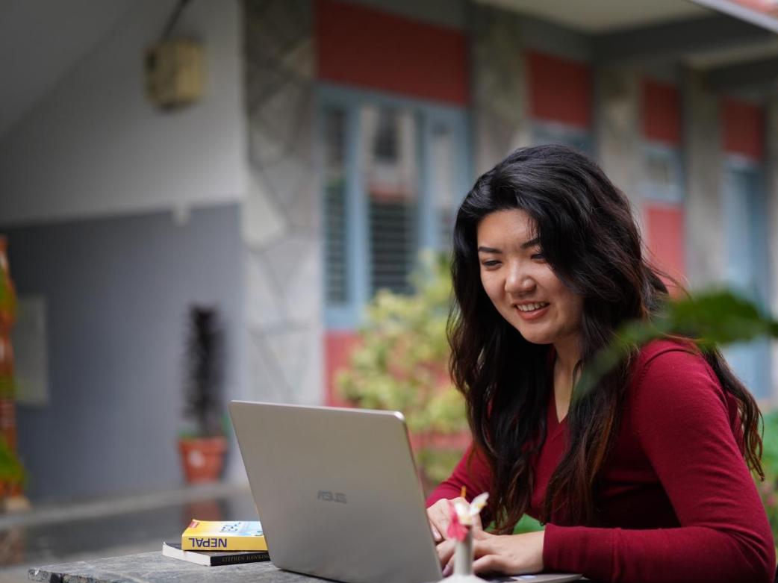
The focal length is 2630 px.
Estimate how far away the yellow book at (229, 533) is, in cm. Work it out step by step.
Edge pixels: (181, 535), (264, 536)
True size ≈ 11.5 cm
Apparent size = √((264 − 181)² + (536 − 535)²) = 83 px
Distance = focal length × true size ÷ apparent size = 2630 × 11.5 ÷ 83 = 364.4 cm
